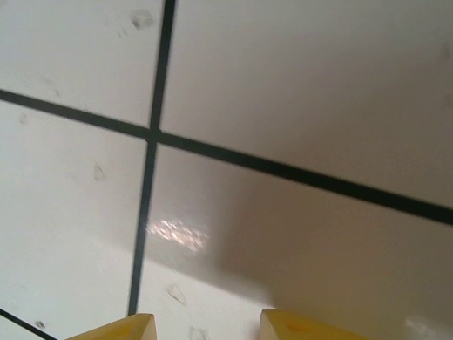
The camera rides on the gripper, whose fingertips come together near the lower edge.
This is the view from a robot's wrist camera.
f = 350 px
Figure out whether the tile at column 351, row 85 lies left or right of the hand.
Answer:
right
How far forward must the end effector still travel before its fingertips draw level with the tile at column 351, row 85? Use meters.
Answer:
0.014
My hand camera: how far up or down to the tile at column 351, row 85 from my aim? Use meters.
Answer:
up: 0.061
